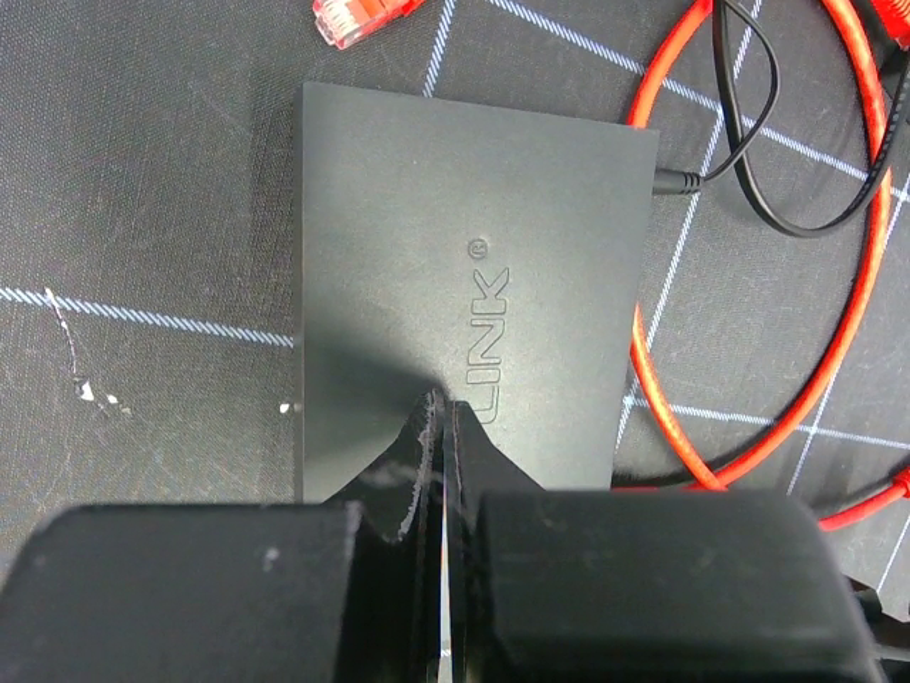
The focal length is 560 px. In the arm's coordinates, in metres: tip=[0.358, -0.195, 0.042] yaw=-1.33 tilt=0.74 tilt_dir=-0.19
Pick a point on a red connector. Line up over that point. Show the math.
Red connector: at (346, 22)
Spot straight below the gripper: (410, 383)
Error right in the picture: about -0.022 m
Error up in the picture: about 0.096 m
Picture right, in the arm's axes = (cos(yaw), sin(yaw)) = (cos(-1.33), sin(-1.33)) = (0.238, -0.971)
Picture up, in the arm's axes = (-sin(yaw), cos(yaw)) = (0.971, 0.238)
Move = error right * picture right + error up * picture up = -0.022 * (0.238, -0.971) + 0.096 * (0.971, 0.238) = (0.088, 0.044) m
Goal = tip + move = (0.358, -0.195) + (0.088, 0.044) = (0.446, -0.151) m
Distance to move = sqrt(0.088^2 + 0.044^2) = 0.098 m
Lined up before moving (within 0.02 m)? 0.098 >= 0.02, so no
